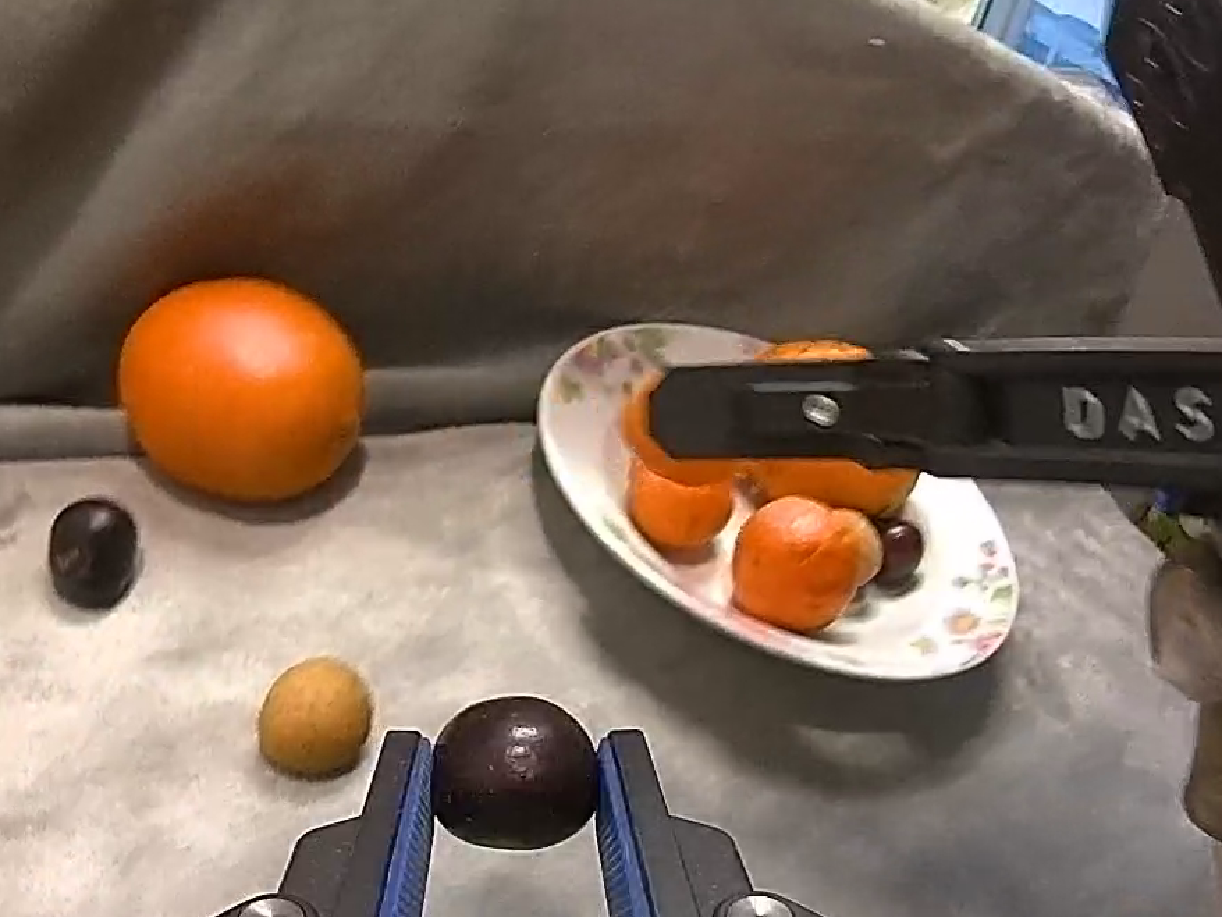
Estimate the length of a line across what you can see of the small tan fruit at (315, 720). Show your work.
Physical span ≈ 3.0 cm
Edges: (296, 780), (337, 657)
Span in pixels = √((337 - 296)² + (780 - 657)²) = 130 px
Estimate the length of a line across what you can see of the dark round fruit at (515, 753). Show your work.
Physical span ≈ 2.2 cm
Edges: (515, 696), (515, 850)
Span in pixels = 850 - 696 = 154 px
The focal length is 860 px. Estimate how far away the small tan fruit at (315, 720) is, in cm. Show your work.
Distance from the camera = focal length · physical span / span in pixels = 860 · 3.0 / 130 = 19.8 cm
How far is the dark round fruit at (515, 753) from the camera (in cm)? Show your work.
Distance from the camera = focal length · physical span / span in pixels = 860 · 2.2 / 154 = 12.3 cm
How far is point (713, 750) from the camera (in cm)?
22.0
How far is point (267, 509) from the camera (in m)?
0.248
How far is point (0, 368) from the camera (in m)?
0.229
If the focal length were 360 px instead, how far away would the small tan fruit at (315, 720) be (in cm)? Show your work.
Distance from the camera = focal length · physical span / span in pixels = 360 · 3.0 / 130 = 8.3 cm
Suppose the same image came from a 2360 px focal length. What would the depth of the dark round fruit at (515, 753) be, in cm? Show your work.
Distance from the camera = focal length · physical span / span in pixels = 2360 · 2.2 / 154 = 33.7 cm
